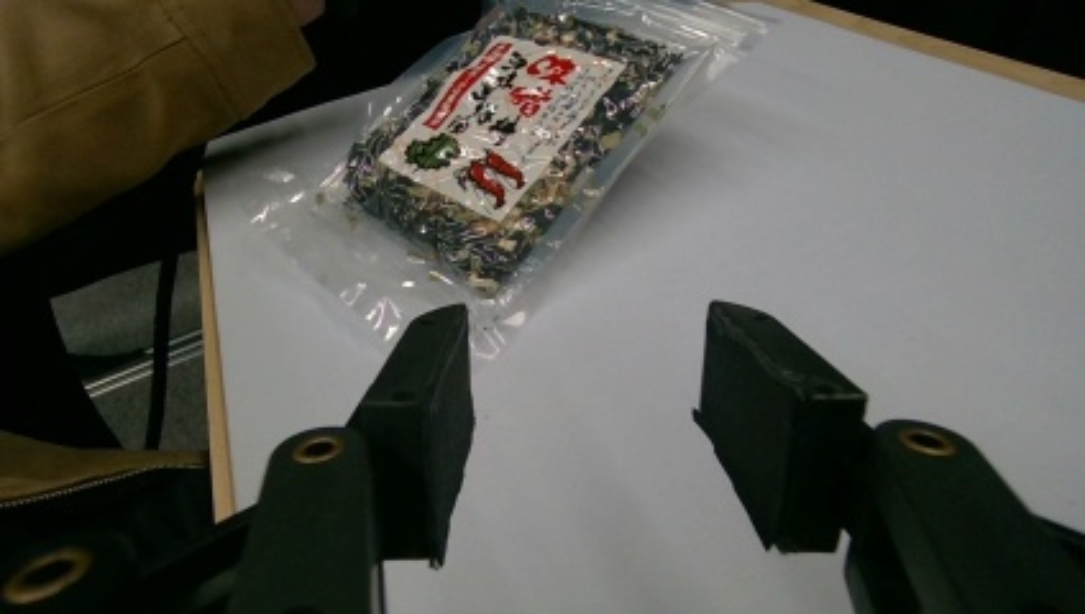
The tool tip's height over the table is 4.1 in.
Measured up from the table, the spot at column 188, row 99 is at 2.3 in.
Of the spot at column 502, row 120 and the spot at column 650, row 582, the spot at column 502, row 120 is higher.
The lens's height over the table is 7.5 in.
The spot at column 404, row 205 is 0.7 in above the table.
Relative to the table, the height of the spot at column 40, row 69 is 3.8 in.
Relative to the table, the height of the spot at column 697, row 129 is 0.0 in.
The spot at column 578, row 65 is 2.3 in above the table.
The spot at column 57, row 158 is 2.1 in above the table.
